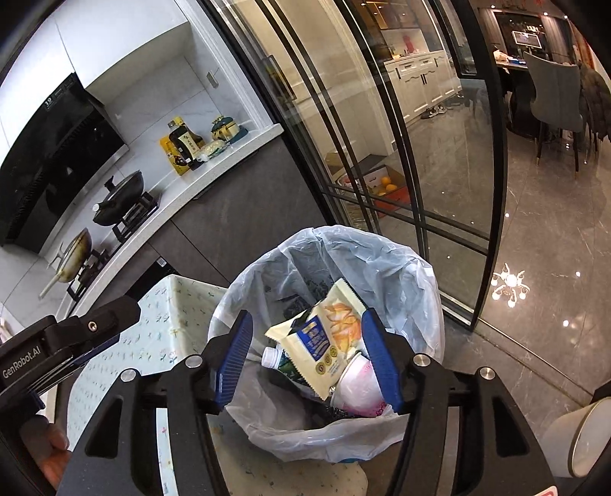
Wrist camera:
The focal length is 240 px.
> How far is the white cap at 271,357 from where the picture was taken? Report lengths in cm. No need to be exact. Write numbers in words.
twenty-nine centimetres
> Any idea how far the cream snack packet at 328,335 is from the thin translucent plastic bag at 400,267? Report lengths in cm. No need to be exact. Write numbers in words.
thirteen centimetres
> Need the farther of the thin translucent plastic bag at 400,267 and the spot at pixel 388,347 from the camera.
the thin translucent plastic bag at 400,267
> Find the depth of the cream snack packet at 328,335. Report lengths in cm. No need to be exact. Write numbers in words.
twenty-nine centimetres
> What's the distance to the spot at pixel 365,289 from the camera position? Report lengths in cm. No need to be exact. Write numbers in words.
thirty-four centimetres
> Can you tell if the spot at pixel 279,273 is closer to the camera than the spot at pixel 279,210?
yes
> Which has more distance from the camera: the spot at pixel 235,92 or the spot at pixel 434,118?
the spot at pixel 235,92
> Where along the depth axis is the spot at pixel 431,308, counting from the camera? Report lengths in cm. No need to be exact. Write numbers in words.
eighteen centimetres
